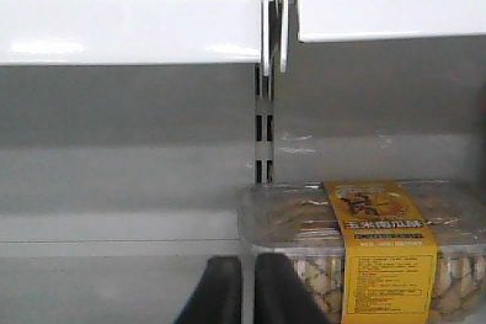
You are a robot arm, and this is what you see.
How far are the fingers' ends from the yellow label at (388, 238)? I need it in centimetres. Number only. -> 39.4
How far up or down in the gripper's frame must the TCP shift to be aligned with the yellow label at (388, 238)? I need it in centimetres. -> 17.6 down
